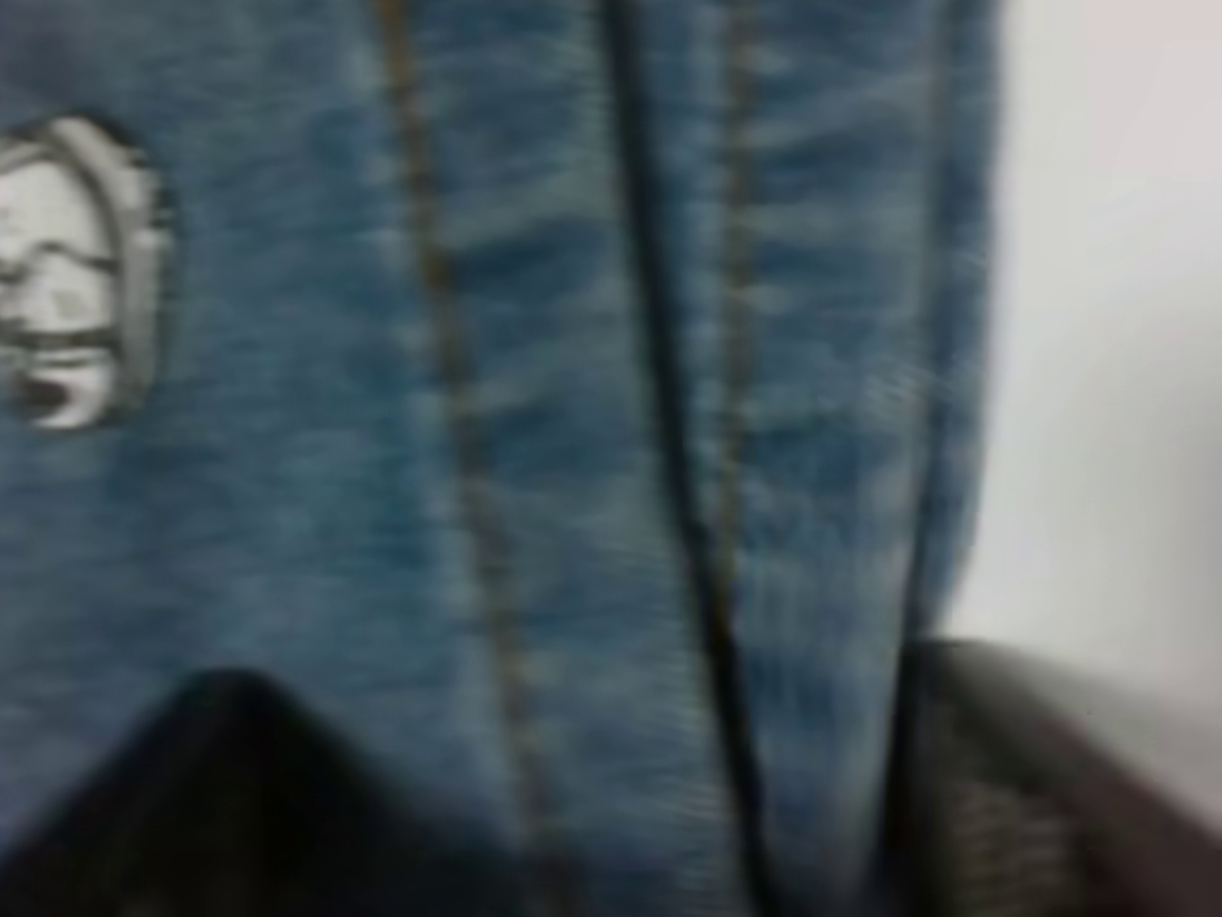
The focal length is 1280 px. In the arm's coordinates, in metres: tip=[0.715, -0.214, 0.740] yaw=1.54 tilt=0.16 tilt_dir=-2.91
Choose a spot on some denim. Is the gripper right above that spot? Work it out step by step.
Denim: pixel (386, 494)
Spot straight below the gripper: (580, 735)
Gap right in the image ≈ -0.016 m
Gap up in the image ≈ 0.026 m
Image right, in the arm's axes = (cos(yaw), sin(yaw)) = (cos(1.54), sin(1.54)) = (0.031, 1.000)
Image up, in the arm's axes = (-sin(yaw), cos(yaw)) = (-1.000, 0.031)
Move = gap right × image right + gap up × image up = -0.016 × (0.031, 1.000) + 0.026 × (-1.000, 0.031) = (-0.026, -0.015) m
Goal = tip + move = (0.715, -0.214) + (-0.026, -0.015) = (0.689, -0.229) m
Length of the move = √((-0.026)² + (-0.015)²) = 0.030 m
Lined up (within 0.02 m)? 0.030 ≥ 0.02, so no
